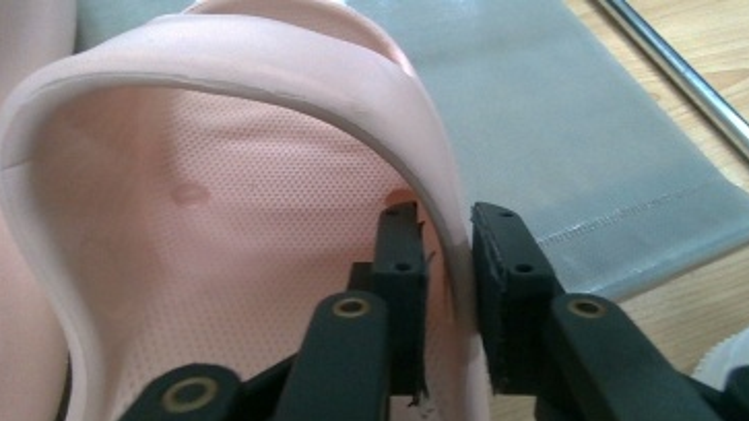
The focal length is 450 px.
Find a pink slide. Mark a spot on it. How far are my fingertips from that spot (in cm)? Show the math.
Where the fingertips would meet: pixel (456, 255), depth ~ 11.2 cm
Pink slide: pixel (209, 149), depth ~ 15.3 cm
Forward = object depth - fingertip depth = 15.3 - 11.2 = 4.1 cm
Right of the fingertips ~ -8.1 cm
Down from the fingertips ~ -3.6 cm
Straight-line distance = sqrt(forward**2 + right**2 + down**2) = sqrt(4.1**2 + (-8.1)**2 + (-3.6)**2) = 9.8 cm
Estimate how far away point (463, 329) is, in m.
0.100
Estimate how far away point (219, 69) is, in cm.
7.8
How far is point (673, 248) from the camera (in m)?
0.170
